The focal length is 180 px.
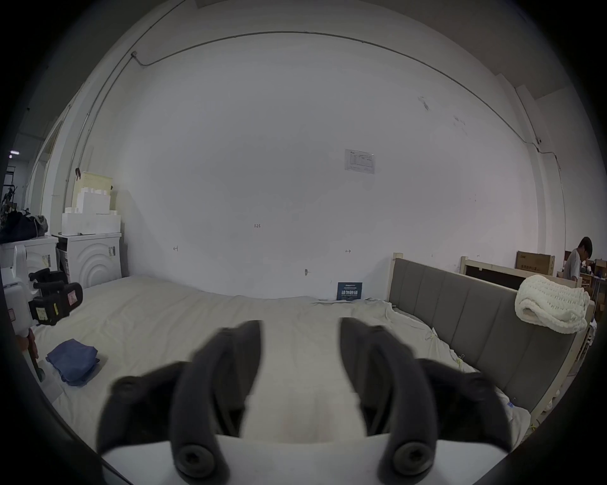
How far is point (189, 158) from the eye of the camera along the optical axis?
1088 millimetres

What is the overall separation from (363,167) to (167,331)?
1458 millimetres

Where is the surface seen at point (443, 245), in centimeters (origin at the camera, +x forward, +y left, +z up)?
(121.0, -117.0, -2.0)

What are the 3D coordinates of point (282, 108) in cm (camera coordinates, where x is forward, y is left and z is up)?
(109.7, 16.3, 101.4)

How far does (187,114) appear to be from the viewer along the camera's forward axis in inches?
41.51

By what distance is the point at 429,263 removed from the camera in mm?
1213

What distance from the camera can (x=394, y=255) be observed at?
3.702 feet

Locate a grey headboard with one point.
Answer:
(475, 314)

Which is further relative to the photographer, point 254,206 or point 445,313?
point 254,206

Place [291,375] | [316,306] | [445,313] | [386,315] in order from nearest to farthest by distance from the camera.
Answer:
[291,375] < [445,313] < [386,315] < [316,306]

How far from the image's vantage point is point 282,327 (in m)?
0.742

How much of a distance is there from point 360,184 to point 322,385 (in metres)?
1.155

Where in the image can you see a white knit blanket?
(551, 303)

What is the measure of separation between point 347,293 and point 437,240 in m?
0.866

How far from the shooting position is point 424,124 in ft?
3.744

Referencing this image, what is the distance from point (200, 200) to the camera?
1.115 metres

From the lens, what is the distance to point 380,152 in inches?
45.31

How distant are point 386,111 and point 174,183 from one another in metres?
1.789

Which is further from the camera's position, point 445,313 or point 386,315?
point 386,315
